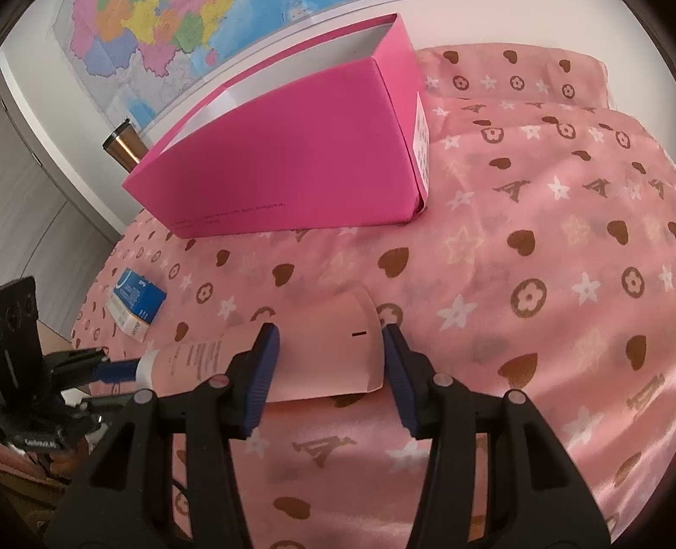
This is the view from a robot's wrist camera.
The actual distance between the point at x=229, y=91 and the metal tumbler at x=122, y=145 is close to 28 centimetres.
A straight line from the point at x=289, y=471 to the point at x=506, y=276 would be 14 centimetres long.
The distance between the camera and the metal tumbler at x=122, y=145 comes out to 36 centimetres.
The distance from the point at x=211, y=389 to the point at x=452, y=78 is 37 centimetres.
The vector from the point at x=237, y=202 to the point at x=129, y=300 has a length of 16 centimetres.
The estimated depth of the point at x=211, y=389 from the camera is 7 centimetres.
